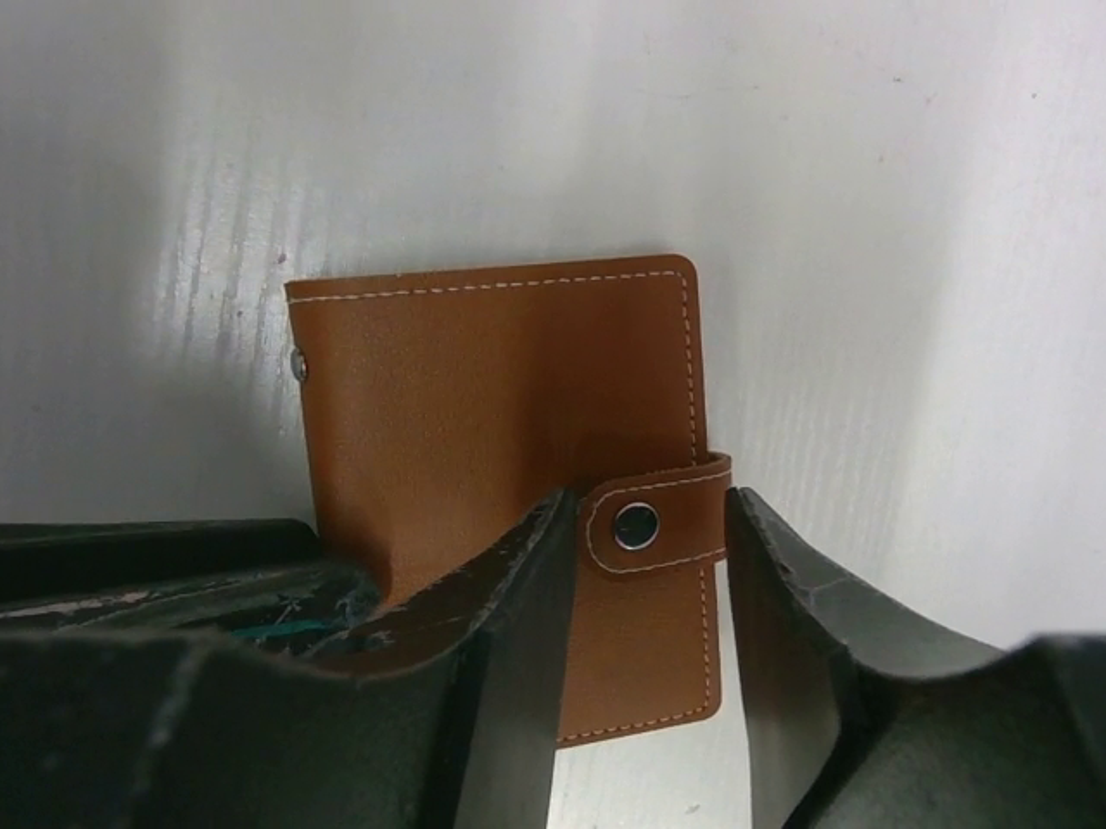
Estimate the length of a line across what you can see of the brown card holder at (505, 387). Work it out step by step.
True size ≈ 8.4 cm
Edges: (319, 528), (729, 474)
Size in the image = sqrt((729 - 319)^2 + (528 - 474)^2) = 414 px
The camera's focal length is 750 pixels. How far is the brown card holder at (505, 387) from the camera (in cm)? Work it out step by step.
Distance = focal length * true size / size in the image = 750 * 8.4 / 414 = 15.2 cm
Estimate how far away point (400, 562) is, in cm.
14.9
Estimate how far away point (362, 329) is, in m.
0.142
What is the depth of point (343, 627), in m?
0.135
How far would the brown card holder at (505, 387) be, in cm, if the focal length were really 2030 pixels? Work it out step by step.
Distance = focal length * true size / size in the image = 2030 * 8.4 / 414 = 41.2 cm
